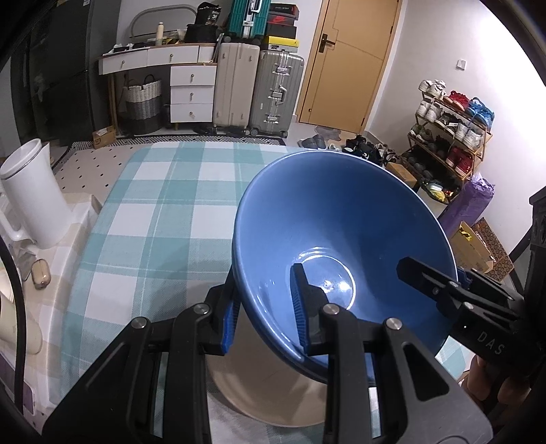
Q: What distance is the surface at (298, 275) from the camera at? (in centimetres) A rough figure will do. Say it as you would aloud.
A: Eleven centimetres
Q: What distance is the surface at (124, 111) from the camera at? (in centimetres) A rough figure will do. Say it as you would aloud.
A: One hundred thirty-five centimetres
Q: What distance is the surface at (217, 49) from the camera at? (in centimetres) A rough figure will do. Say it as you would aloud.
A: One hundred thirteen centimetres
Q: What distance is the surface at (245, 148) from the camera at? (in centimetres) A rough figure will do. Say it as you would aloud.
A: Fifty-five centimetres
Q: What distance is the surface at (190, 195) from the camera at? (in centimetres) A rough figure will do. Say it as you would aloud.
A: Thirty-eight centimetres
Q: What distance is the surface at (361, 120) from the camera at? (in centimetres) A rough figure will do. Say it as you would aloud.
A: Two hundred seventeen centimetres
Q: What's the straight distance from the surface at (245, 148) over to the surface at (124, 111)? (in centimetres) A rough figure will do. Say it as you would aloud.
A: One hundred sixty centimetres
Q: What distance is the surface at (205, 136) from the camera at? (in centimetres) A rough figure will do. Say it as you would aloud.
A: One hundred forty-nine centimetres
